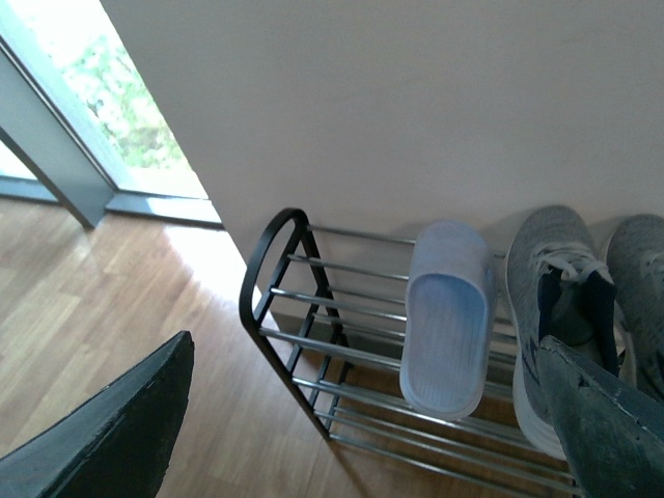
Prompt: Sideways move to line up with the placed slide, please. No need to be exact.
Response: Something like 12 centimeters right.

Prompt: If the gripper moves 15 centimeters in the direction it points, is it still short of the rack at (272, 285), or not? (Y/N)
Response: Y.

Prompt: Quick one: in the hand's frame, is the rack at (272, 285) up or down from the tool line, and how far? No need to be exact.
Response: Shift 23 centimeters down.

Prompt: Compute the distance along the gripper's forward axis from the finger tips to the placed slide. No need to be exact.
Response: 28 centimeters in the pointing direction.

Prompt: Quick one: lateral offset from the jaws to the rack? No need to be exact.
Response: Estimate: 9 centimeters left.

